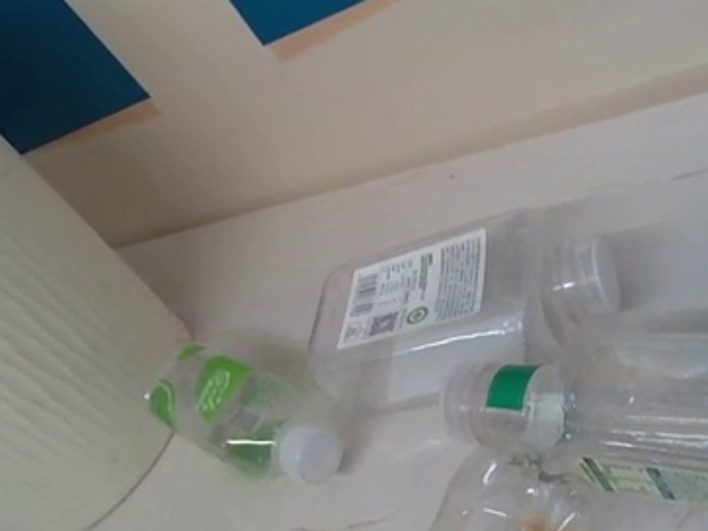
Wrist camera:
[request] How long is the white label at (428, 285) physically?
[1] 142 millimetres
[2] 82 millimetres
[reply] 2
[request] What depth does the camera see the white label at (428, 285) at?
[1] 648 millimetres
[2] 1027 millimetres
[3] 408 millimetres
[reply] 3
